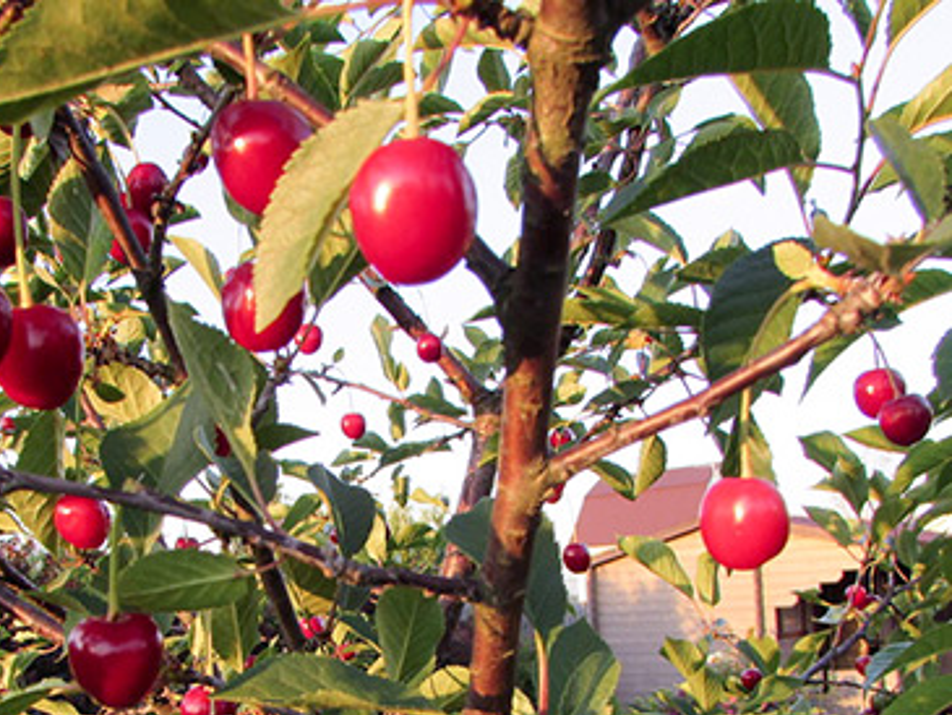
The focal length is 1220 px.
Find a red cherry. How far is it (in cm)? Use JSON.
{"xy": [413, 210], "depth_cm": 18.4}
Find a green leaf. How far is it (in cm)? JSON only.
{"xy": [314, 199], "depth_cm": 17.1}
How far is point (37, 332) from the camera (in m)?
0.260
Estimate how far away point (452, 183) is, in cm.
18.4
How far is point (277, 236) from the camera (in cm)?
17.5
